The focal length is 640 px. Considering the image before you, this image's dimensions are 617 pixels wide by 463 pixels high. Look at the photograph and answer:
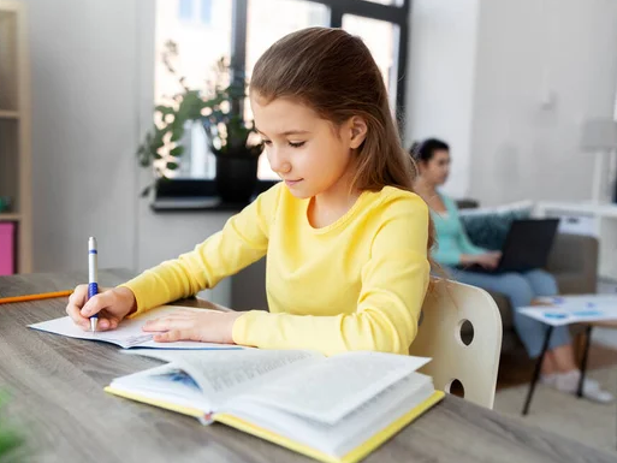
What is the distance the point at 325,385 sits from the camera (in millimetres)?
601

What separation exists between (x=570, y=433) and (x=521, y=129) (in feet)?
7.38

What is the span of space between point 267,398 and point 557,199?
4.14 meters

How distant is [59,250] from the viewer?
268cm

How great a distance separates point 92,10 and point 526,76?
2603 mm

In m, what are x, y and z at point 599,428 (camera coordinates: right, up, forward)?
(1.04, -0.71, 2.32)

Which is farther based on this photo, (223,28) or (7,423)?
(223,28)

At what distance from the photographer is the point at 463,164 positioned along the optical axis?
149 inches

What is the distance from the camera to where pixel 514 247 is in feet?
8.98

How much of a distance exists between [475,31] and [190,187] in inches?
73.2

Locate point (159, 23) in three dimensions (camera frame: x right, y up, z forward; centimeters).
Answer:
(-68, 95, 292)

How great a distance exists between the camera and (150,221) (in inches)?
115

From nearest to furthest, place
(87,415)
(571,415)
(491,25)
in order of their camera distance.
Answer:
(87,415), (571,415), (491,25)

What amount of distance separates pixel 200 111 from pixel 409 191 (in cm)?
191

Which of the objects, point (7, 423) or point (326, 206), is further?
point (326, 206)

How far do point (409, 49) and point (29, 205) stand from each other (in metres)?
2.62

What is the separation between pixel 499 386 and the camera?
8.88 ft

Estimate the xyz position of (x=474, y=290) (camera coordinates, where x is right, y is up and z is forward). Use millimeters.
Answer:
(242, -86, 945)

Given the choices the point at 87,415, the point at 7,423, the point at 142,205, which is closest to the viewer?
the point at 7,423

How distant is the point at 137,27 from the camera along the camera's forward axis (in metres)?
2.78

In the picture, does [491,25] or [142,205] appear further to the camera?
[491,25]

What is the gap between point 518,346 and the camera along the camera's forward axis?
2825mm

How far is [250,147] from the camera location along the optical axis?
298 centimetres
